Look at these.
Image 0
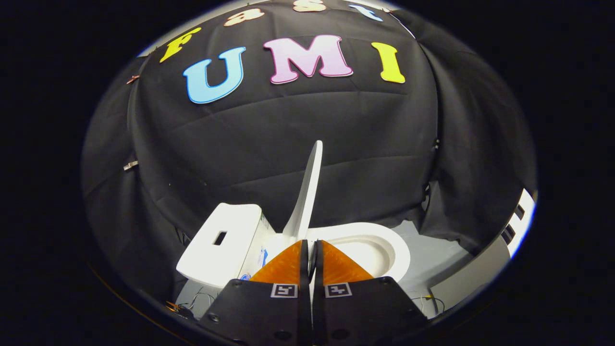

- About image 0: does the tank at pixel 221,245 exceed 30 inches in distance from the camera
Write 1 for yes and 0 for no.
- 0
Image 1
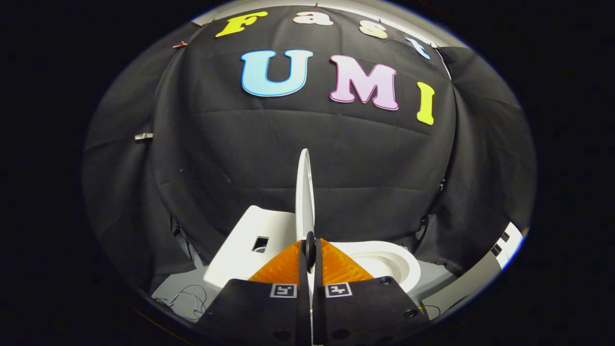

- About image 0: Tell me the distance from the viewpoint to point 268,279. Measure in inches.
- The range from the camera to point 268,279 is 3.1 inches.
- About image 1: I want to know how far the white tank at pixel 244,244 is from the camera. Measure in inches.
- The z-distance from the camera to the white tank at pixel 244,244 is 12.9 inches.
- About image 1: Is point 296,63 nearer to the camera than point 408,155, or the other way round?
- In the depth comparison of point 408,155 and point 296,63, the closer one is point 296,63.
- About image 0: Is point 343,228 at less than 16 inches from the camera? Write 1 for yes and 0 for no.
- 0
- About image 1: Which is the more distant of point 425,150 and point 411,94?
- Of point 425,150 and point 411,94, the one sitting further away is point 425,150.
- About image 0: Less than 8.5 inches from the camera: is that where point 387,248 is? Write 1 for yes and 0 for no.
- 0
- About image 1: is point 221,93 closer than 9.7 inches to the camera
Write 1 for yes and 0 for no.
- 0
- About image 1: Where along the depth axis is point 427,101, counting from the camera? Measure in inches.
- The camera's distance to point 427,101 comes out to 25.1 inches.
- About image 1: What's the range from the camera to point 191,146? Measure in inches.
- Point 191,146 appears at a camera distance of 22.4 inches.
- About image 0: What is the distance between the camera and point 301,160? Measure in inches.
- The camera sees point 301,160 at a depth of 27.7 inches.
